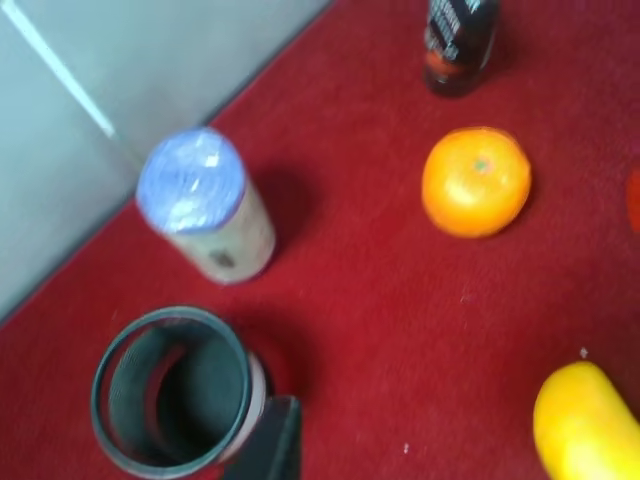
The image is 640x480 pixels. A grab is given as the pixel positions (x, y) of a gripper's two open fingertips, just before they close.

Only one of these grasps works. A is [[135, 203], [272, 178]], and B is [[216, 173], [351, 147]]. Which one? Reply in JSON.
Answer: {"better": "A", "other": "finger_hits_object"}

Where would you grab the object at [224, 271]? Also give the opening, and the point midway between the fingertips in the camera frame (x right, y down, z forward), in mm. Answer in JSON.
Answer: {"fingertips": [[143, 239], [261, 163]], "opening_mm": 83, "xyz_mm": [-73, -25, 365]}

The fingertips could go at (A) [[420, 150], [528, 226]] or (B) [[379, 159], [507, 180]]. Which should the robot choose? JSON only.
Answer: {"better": "A", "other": "finger_hits_object"}

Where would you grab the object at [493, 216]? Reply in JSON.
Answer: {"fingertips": [[409, 169], [540, 207]]}

